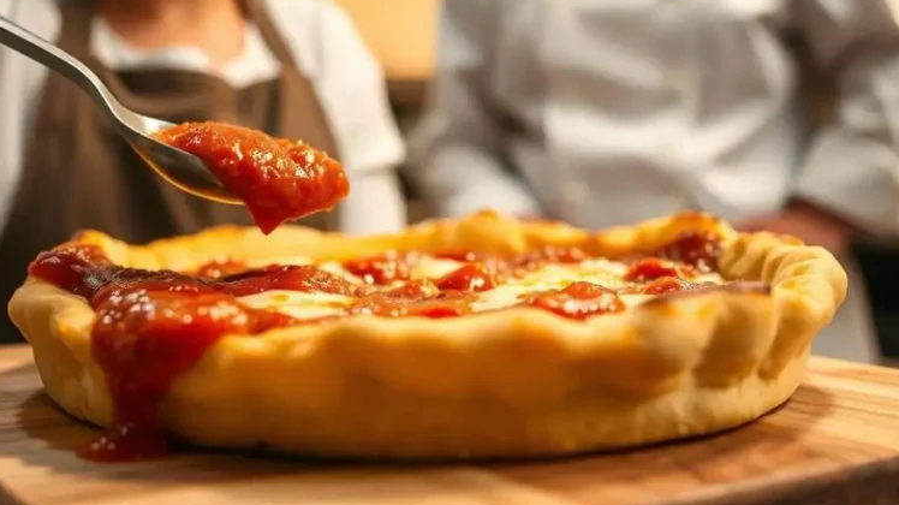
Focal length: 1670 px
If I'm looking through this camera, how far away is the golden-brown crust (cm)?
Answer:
47 centimetres
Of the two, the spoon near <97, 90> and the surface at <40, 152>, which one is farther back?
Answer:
The surface at <40, 152>
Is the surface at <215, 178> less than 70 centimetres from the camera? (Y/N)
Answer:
Y
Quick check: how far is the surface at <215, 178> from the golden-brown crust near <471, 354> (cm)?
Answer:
14 centimetres
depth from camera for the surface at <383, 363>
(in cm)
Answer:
47 centimetres
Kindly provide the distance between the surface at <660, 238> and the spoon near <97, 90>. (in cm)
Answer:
25 centimetres
